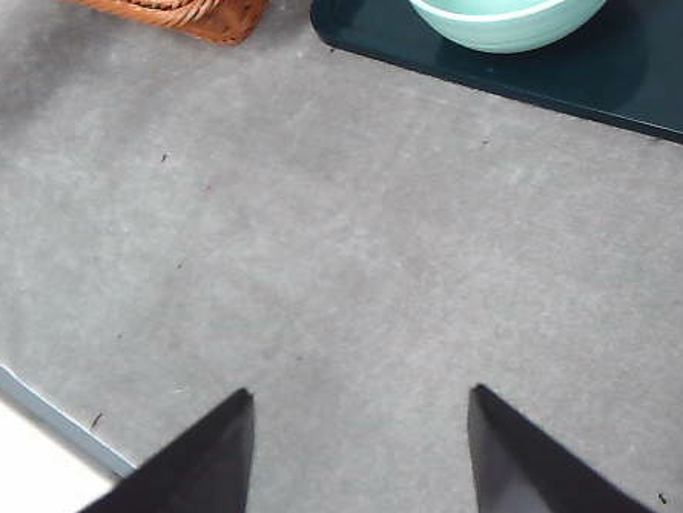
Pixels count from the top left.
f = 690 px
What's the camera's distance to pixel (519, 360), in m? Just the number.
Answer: 0.303
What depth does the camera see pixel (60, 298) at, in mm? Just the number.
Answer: 413
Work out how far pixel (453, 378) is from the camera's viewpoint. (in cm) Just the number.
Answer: 31.0
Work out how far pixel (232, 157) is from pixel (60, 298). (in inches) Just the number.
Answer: 5.2
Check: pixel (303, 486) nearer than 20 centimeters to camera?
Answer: no
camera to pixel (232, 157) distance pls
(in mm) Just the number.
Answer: 407
